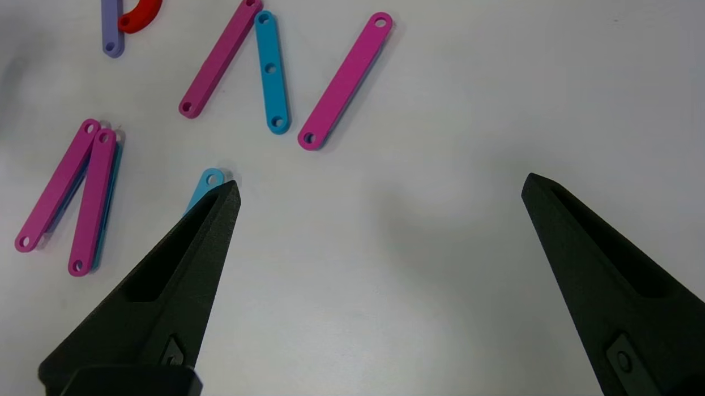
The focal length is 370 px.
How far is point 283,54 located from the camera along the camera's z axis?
32.6cm

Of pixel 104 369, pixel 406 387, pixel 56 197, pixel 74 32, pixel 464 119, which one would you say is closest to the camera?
pixel 104 369

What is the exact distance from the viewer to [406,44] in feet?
1.007

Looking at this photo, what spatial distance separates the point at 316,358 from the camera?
0.262m

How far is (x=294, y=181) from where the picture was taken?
0.973 feet

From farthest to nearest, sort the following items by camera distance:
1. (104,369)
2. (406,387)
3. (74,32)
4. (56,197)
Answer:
(74,32), (56,197), (406,387), (104,369)

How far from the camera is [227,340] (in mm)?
277

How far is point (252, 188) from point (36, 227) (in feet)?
0.643

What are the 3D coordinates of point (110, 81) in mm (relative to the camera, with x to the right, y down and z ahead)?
(-232, -112, 352)

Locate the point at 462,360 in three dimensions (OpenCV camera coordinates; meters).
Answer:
(0.074, 0.109, 0.245)

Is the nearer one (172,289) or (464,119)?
(172,289)

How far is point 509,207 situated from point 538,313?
0.074 m

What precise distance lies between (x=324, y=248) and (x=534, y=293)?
0.151 metres

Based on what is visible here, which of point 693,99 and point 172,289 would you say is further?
point 693,99

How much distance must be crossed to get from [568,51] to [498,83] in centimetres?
5.8

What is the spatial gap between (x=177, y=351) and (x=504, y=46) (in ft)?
1.007

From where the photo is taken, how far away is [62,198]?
322mm

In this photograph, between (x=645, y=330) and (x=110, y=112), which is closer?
(x=645, y=330)

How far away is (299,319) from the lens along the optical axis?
271 mm

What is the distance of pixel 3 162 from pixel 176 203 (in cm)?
19.6

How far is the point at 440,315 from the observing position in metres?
0.254

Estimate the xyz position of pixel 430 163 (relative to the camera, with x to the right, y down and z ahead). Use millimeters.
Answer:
(59, -26, 281)

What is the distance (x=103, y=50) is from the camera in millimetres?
353
